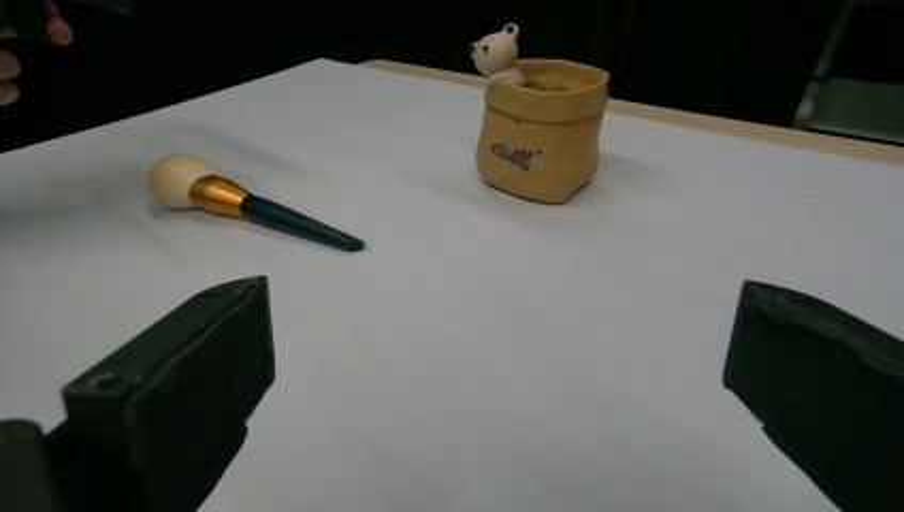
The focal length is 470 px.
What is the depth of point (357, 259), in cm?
28.2
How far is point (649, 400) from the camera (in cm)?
18.9
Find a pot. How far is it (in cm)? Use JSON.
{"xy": [538, 133], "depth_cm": 28.7}
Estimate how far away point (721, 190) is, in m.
0.31
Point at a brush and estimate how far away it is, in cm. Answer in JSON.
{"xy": [244, 203], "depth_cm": 31.4}
